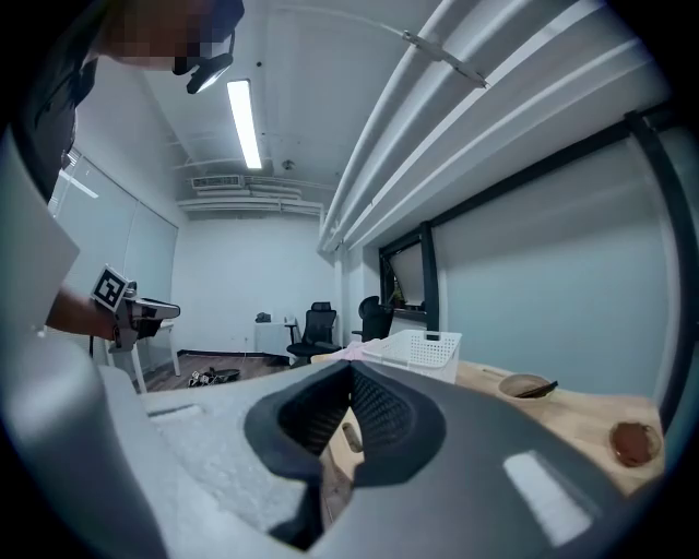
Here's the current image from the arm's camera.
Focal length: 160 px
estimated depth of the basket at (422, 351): 0.7 m
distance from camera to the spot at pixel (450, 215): 1.2 m
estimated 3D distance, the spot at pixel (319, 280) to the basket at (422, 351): 2.7 m
